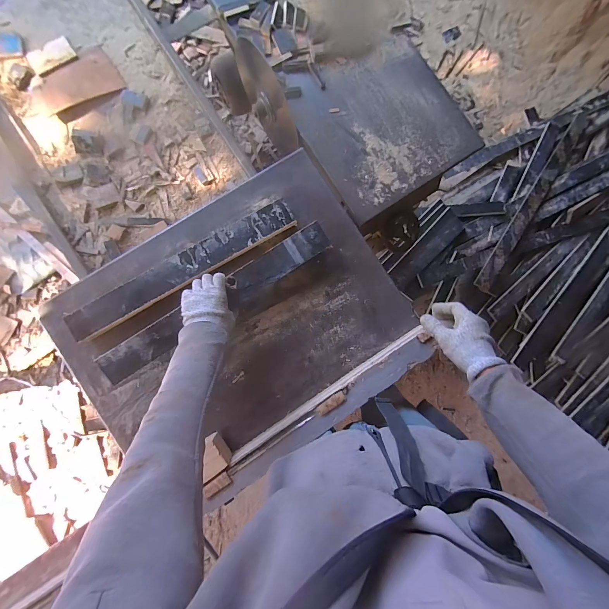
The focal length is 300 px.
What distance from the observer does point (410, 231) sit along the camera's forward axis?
878mm

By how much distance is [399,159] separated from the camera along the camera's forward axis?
731mm

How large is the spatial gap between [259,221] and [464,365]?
48.9 cm

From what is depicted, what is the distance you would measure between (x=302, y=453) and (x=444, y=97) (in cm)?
88.5

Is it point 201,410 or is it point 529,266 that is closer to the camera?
point 201,410

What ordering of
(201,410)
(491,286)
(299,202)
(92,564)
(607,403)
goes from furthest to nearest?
(607,403), (491,286), (299,202), (201,410), (92,564)

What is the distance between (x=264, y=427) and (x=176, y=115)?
828mm

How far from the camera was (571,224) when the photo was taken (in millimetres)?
1379

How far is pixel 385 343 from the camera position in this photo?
70.2 centimetres

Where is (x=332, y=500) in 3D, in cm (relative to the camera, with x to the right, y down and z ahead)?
(2.8, 19.6, 29.8)

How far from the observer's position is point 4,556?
4.449 ft

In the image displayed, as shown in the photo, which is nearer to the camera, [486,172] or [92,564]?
[92,564]

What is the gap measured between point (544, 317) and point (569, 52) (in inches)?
55.32

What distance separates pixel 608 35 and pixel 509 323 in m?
1.441

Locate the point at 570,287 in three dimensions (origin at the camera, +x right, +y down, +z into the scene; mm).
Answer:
(1224, -78, 1375)

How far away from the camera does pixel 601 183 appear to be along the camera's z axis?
138.0 cm

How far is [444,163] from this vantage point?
73.7 centimetres

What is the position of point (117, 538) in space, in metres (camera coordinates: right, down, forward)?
(-0.152, 0.191, 0.243)

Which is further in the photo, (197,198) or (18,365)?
(18,365)

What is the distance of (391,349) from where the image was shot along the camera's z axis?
656 mm

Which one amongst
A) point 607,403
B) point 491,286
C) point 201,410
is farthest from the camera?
point 607,403

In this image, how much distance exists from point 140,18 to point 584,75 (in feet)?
6.967

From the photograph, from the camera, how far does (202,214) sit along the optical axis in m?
0.708
